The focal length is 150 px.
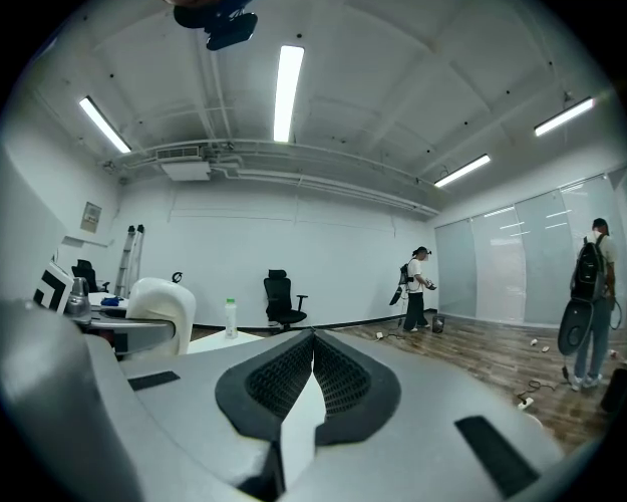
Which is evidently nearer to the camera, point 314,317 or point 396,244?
point 314,317

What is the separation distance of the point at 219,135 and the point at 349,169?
2757 millimetres

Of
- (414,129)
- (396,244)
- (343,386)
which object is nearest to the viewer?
(343,386)

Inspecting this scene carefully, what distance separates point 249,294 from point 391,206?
393.1 centimetres

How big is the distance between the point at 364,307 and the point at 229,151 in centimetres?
401.8

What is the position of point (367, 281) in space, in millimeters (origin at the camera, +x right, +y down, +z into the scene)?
(1169, 660, 3112)

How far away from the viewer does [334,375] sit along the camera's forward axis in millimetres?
84

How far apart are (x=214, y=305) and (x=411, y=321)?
11.887ft

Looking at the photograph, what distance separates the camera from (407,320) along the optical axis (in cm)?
244.1

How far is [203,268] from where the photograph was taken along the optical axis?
234.2cm

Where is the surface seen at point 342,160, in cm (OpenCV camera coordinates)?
(58.8, -185.6, 279.3)

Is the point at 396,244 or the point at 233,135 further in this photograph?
the point at 396,244

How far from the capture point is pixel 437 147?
7.831 ft

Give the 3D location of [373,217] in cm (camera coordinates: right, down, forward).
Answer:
(143.6, -80.8, 342.4)

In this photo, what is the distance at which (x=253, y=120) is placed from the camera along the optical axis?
2043 millimetres

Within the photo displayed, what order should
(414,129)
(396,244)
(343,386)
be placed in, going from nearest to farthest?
1. (343,386)
2. (414,129)
3. (396,244)

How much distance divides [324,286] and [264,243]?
1.399 metres

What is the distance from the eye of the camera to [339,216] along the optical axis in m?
3.183

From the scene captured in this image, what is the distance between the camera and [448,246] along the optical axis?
315.0 centimetres

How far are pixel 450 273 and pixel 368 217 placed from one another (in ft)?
8.582

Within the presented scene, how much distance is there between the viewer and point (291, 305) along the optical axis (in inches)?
98.81

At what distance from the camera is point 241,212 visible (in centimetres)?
266.9

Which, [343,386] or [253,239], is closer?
[343,386]
